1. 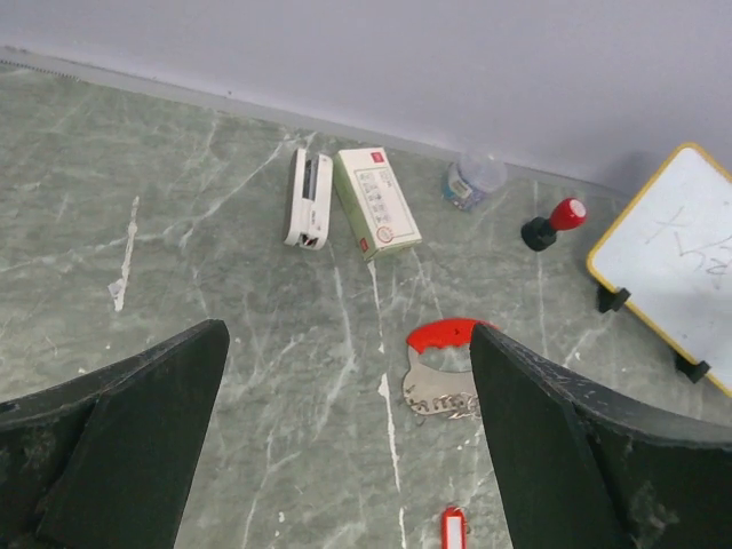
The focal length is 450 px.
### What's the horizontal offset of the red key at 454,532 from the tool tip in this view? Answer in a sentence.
It's 7.5 centimetres right.

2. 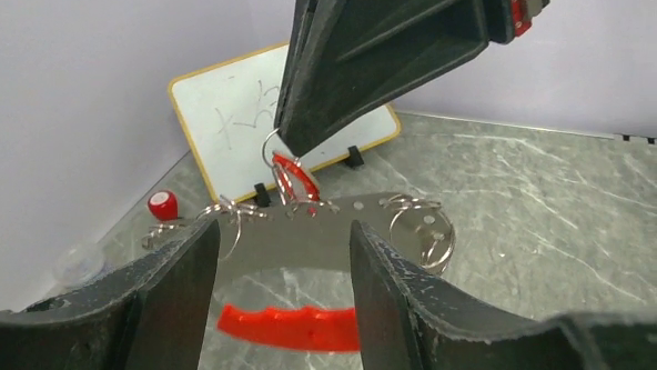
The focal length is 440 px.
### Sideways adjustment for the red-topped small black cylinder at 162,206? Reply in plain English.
17.5 centimetres left to line up with the red-topped small black cylinder at 162,206.

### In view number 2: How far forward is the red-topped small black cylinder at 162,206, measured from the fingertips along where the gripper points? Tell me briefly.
23.7 centimetres.

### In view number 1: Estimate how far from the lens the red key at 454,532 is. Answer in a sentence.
That's 37.7 centimetres.

